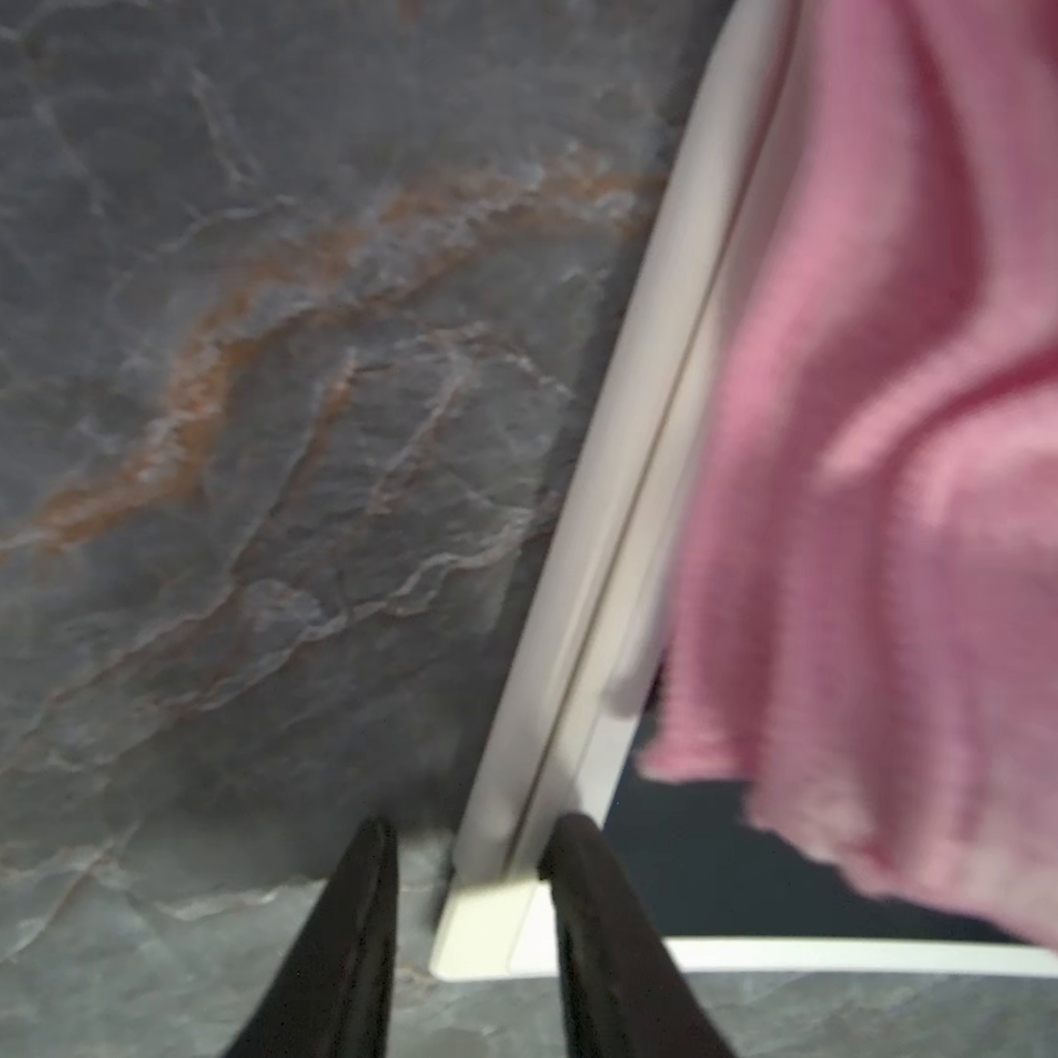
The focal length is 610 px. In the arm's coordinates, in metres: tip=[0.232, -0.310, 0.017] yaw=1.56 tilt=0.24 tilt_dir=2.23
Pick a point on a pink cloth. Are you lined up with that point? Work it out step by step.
Pink cloth: at (1051, 135)
Going straight down, the gripper lands at: (455, 847)
Error right in the image ≈ 0.060 m
Error up in the image ≈ 0.091 m
Image right, in the arm's axes = (cos(yaw), sin(yaw)) = (cos(1.56), sin(1.56)) = (0.011, 1.000)
Image up, in the arm's axes = (-sin(yaw), cos(yaw)) = (-1.000, 0.011)
Move = error right × image right + error up × image up = 0.060 × (0.011, 1.000) + 0.091 × (-1.000, 0.011) = (-0.090, 0.061) m
Target = tip + move = (0.232, -0.310) + (-0.090, 0.061) = (0.142, -0.249) m
Length of the move = √((-0.090)² + 0.061²) = 0.109 m
Lined up (within 0.02 m)? 0.109 ≥ 0.02, so no
